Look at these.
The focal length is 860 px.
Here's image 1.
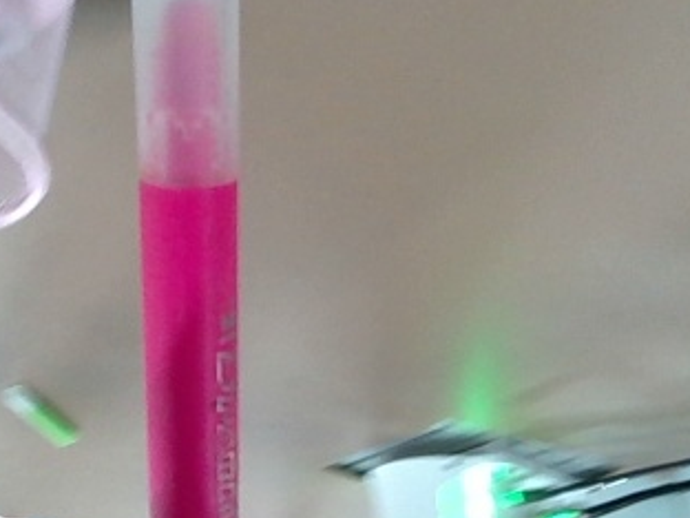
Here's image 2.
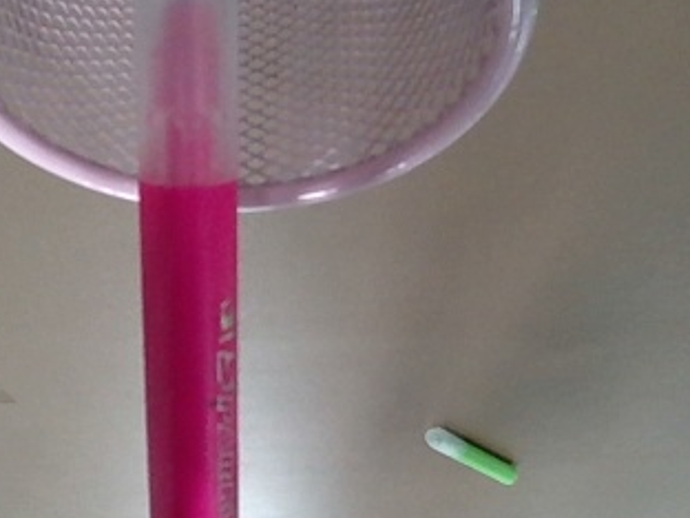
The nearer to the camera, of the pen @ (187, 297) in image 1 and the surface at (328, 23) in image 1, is the pen @ (187, 297) in image 1.
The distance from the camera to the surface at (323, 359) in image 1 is 26 in.
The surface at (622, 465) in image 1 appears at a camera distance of 35 in.
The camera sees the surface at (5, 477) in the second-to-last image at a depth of 40 in.
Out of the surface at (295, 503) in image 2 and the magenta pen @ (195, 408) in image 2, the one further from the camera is the surface at (295, 503) in image 2.
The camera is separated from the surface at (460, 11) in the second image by 5 in.
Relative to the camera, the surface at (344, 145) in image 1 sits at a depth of 17 in.
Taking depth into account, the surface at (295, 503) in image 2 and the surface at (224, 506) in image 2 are 28 in apart.
